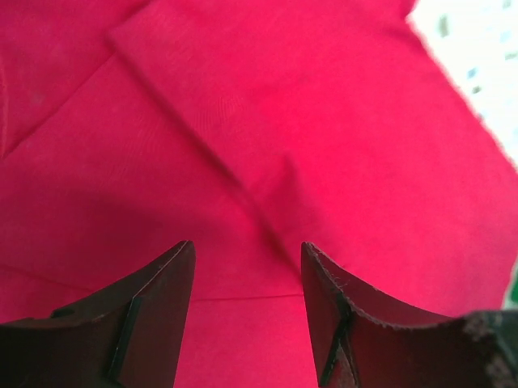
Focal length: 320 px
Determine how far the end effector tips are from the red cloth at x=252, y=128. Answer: 7 centimeters.
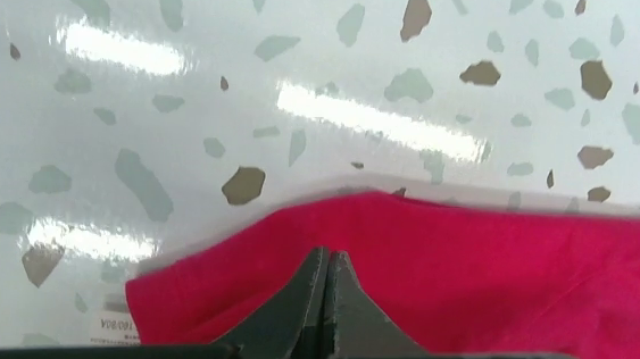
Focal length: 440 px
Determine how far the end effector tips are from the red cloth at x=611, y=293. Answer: 15 centimeters.
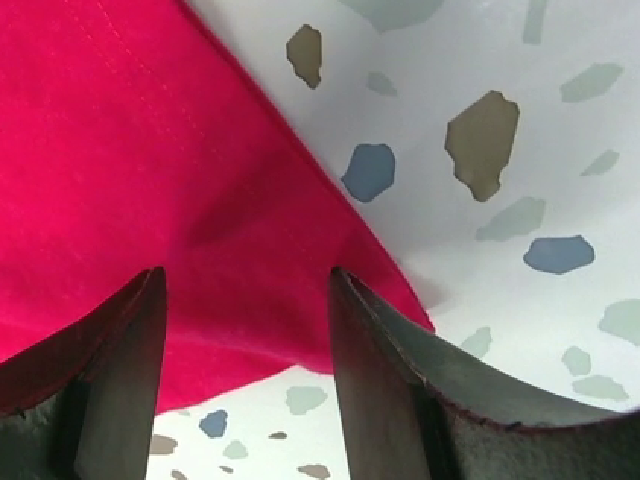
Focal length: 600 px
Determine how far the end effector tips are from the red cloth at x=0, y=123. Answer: 7 centimeters.
